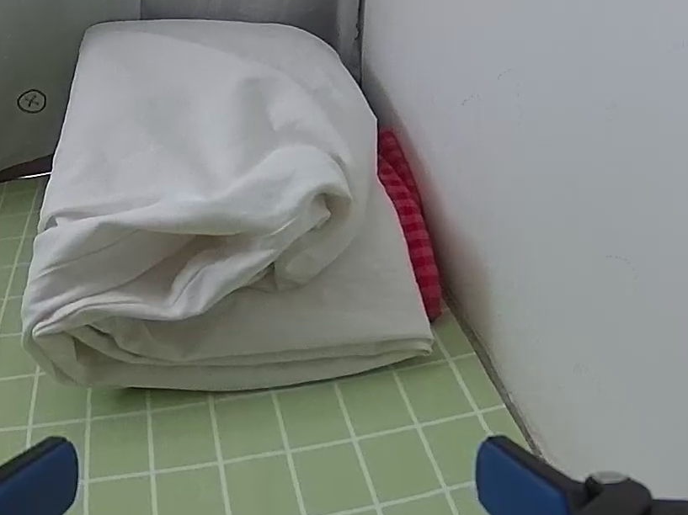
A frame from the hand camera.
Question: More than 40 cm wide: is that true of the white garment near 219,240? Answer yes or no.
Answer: No.

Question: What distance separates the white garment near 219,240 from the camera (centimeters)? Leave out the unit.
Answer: 32.8

